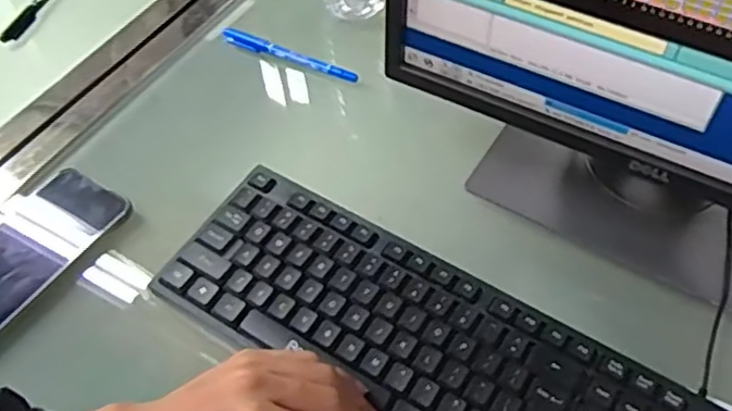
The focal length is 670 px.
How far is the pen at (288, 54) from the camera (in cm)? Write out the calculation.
Edges: (221, 33), (358, 79)
Physical size across the line of sight ~ 13.4 cm
Size in pixels = sqrt((358 - 221)**2 + (79 - 33)**2) = 145 px
Depth = focal length * physical size / size in pixels = 670 * 13.4 / 145 = 61.9 cm
